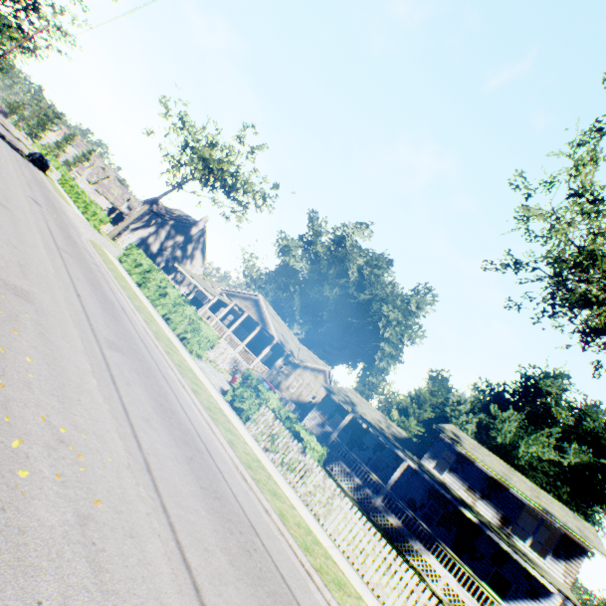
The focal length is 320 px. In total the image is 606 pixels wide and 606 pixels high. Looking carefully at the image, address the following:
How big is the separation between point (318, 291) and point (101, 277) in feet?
175

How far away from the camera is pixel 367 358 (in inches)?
2659

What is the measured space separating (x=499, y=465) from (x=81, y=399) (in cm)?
3013

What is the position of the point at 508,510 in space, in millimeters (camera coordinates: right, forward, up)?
(14289, 22313, -14418)

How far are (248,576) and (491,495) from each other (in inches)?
972

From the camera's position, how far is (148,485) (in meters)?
5.26

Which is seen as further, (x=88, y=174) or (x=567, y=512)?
(x=88, y=174)

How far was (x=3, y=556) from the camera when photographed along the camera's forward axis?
282 centimetres

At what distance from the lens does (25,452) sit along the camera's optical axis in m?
3.88

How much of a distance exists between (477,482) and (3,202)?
106 ft

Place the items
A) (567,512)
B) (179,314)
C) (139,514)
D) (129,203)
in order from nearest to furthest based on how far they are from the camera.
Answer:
(139,514), (179,314), (567,512), (129,203)

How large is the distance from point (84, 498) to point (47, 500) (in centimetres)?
50

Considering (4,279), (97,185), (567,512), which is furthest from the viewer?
(97,185)

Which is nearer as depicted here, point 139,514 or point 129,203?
point 139,514

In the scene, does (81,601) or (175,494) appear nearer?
(81,601)

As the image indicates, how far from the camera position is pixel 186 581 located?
167 inches

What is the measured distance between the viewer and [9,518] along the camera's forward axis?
10.2 ft

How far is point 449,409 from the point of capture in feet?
142

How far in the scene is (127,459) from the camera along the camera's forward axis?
17.7ft

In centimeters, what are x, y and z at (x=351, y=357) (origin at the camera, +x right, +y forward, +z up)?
(1193, 7838, -1336)

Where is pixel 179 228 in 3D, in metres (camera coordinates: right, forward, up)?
(-19.79, 50.82, 12.00)

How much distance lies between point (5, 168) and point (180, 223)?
30.7 metres

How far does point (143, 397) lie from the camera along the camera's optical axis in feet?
26.1
